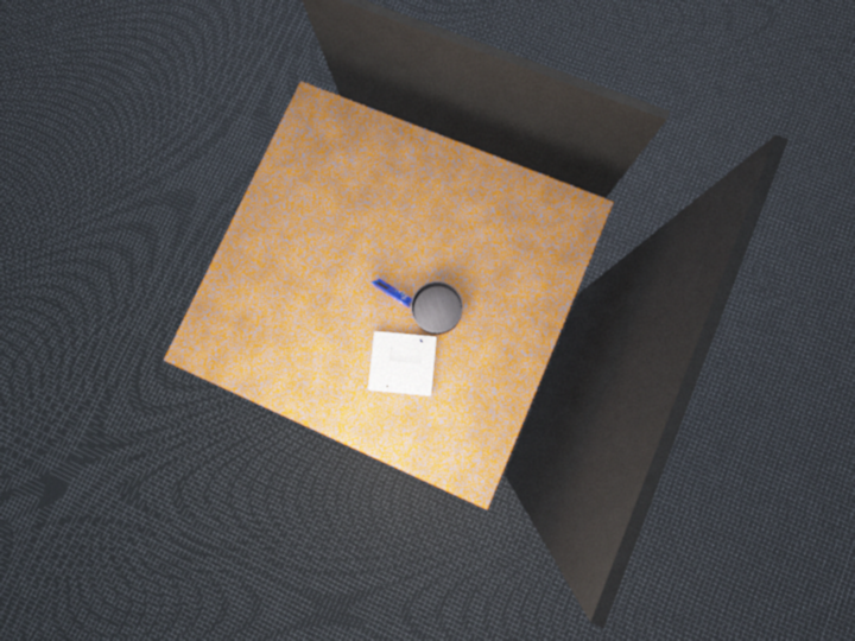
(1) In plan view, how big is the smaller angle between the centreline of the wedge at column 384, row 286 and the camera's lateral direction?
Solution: about 33 degrees
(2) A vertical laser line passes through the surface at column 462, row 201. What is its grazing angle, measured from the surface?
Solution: about 90 degrees
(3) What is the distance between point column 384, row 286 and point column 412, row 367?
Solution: about 7.5 in
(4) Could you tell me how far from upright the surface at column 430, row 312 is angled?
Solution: about 90 degrees
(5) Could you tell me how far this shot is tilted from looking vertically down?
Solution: about 8 degrees
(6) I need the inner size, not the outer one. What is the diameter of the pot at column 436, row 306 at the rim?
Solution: about 4.3 in
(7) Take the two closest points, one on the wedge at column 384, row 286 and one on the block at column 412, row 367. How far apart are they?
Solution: about 2.4 in
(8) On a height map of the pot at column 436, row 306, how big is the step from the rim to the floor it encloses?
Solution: about 1.7 in
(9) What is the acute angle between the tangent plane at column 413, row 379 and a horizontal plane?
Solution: about 0 degrees
